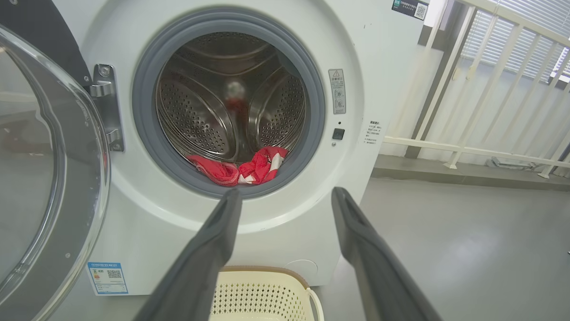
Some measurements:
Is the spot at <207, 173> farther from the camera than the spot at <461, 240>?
No.
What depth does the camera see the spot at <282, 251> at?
56.2 cm.
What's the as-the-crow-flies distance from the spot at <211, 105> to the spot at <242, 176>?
37.2 cm.
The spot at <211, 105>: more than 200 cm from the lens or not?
No.
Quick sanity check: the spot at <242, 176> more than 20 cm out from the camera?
Yes.
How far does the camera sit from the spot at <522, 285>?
80.2 cm.
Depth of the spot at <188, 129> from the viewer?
79.9 cm.
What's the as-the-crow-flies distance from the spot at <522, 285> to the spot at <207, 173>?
120.8 cm.
